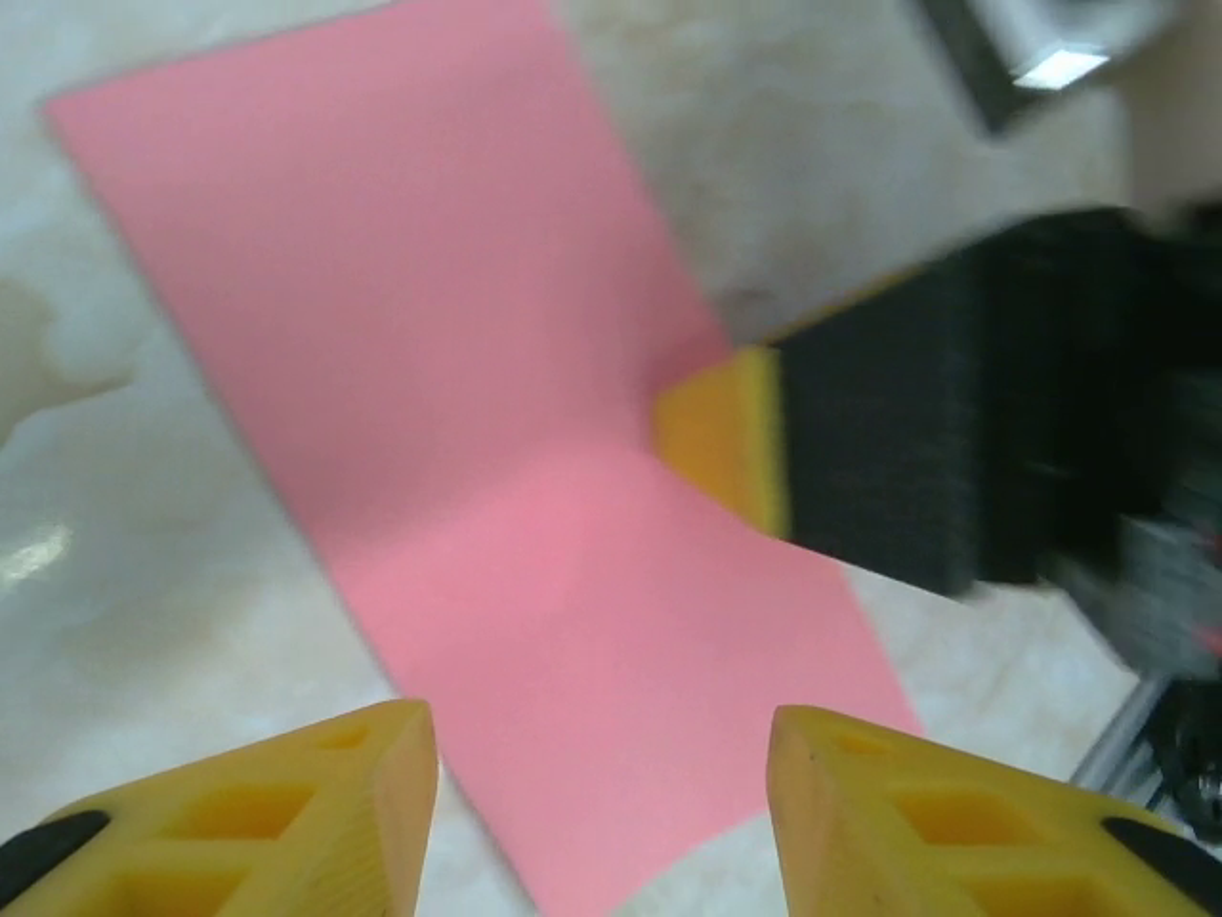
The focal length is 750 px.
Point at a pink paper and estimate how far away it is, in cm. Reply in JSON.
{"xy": [396, 234], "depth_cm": 15.1}
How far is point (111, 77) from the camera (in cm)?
12.8
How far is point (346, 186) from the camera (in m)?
0.146
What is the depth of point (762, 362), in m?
0.130
